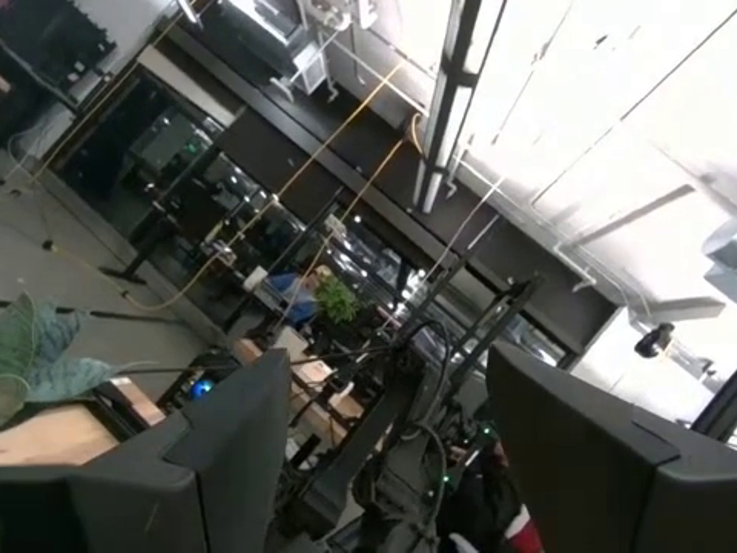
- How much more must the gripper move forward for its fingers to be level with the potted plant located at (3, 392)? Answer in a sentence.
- Along the gripper's pointing direction, the potted plant located at (3, 392) lies ahead of the fingertips by 20.2 cm.
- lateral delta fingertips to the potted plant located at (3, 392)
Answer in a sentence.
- With respect to the gripper tips, the lateral displacement of the potted plant located at (3, 392) is 24.9 cm left.
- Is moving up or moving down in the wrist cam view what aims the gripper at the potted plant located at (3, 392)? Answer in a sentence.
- To face the potted plant located at (3, 392) head-on, the arm should shift in its camera frame down.
